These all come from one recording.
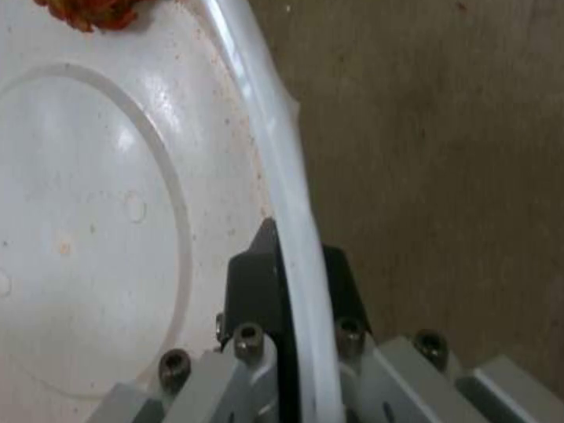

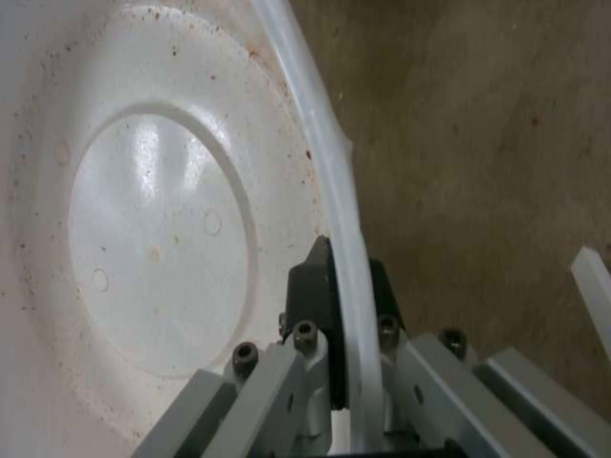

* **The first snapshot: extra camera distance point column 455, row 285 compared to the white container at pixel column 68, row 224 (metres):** 0.573
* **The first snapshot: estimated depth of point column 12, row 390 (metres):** 0.196
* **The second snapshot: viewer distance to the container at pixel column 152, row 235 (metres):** 0.183
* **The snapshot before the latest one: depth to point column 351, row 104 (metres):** 0.712
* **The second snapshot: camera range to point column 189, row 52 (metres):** 0.162
